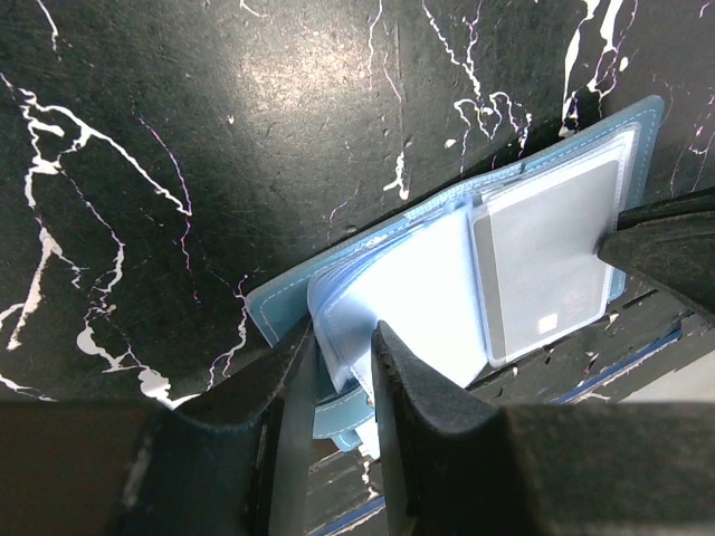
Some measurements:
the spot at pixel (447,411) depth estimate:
7.3 cm.
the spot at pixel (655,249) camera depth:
15.2 cm.
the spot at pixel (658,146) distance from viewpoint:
18.4 cm.
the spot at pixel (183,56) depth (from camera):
9.3 cm.
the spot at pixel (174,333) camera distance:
13.1 cm.
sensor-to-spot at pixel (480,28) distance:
11.9 cm.
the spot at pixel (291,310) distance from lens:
14.1 cm.
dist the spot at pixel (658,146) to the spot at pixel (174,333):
20.4 cm.
